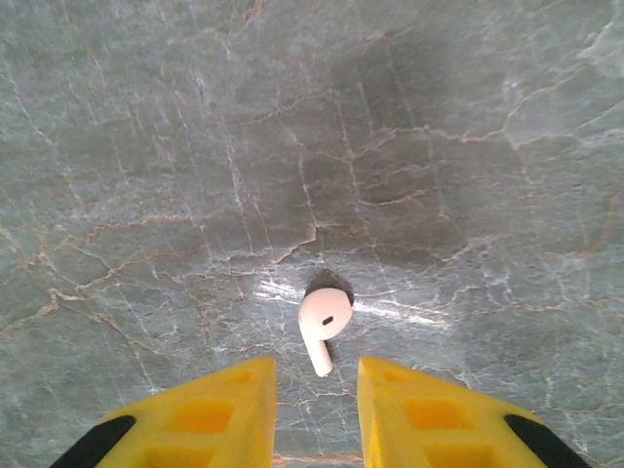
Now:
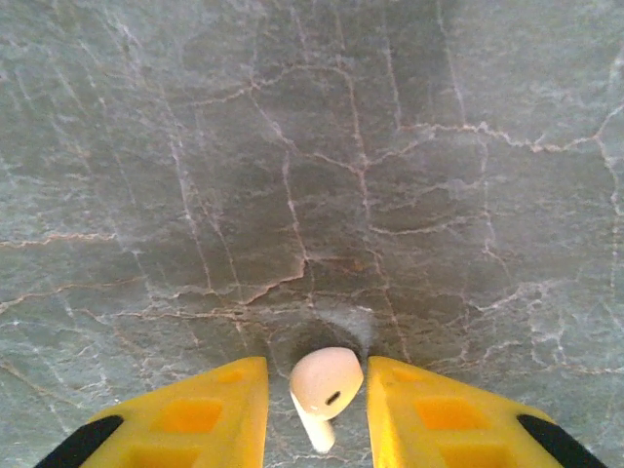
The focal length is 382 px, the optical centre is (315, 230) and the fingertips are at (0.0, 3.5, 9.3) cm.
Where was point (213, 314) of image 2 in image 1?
[253, 272]
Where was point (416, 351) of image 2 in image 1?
[401, 296]
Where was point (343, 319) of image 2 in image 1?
[345, 271]
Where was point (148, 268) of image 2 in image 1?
[210, 238]
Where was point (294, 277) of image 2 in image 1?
[310, 240]
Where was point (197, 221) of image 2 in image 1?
[243, 202]
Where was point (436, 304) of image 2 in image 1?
[411, 257]
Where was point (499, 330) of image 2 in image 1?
[460, 276]
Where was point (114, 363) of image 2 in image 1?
[183, 314]
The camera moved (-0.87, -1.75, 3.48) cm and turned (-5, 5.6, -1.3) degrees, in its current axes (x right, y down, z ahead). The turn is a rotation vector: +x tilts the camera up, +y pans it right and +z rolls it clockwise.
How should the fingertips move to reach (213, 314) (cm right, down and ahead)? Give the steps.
In image 1: (253, 272)
Lens distortion: small
With the camera's turn undone = (253, 272) rotated by (5, -5.6, 1.3) degrees = (214, 237)
Shift in y = 237 - 314 = -77 px
Pixels from centre = 237 - 230 = 7 px
Depth = (focal length * move down - pixels from centre * move ahead) / shift = (382 * (-1.75) - 7 * 3.48) / (-77) = (-668.5 - 24.36) / (-77) = -692.86 / (-77) = 9.0 cm
Right of the camera = (x - centre x) * depth / focal length = (213 - 315) * 9.0 / 382 = -2.4 cm
Down from the camera = (y - centre y) * depth / focal length = (314 - 230) * 9.0 / 382 = 2.0 cm
Offset = (right, down, depth) - fingertips = (-2.4, 2.0, 9.0) - (0.0, 3.5, 9.3) = (-2.4, -1.5, -0.3) cm
Would closing now pinch that exact spot? maybe
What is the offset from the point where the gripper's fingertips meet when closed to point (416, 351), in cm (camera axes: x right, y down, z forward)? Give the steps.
In image 1: (401, 296)
Lens distortion: small
With the camera's turn undone = (401, 296) rotated by (5, -5.6, 1.3) degrees = (361, 263)
Shift in y = 263 - 351 = -88 px
Pixels from centre = 263 - 230 = 33 px
Depth = (focal length * move down - pixels from centre * move ahead) / shift = (382 * (-1.75) - 33 * 3.48) / (-88) = (-668.5 - 114.84) / (-88) = -783.34 / (-88) = 8.9 cm
Right of the camera = (x - centre x) * depth / focal length = (416 - 315) * 8.9 / 382 = 2.4 cm
Down from the camera = (y - centre y) * depth / focal length = (351 - 230) * 8.9 / 382 = 2.8 cm
Offset = (right, down, depth) - fingertips = (2.4, 2.8, 8.9) - (0.0, 3.5, 9.3) = (2.4, -0.7, -0.4) cm
Would closing now pinch that exact spot? maybe
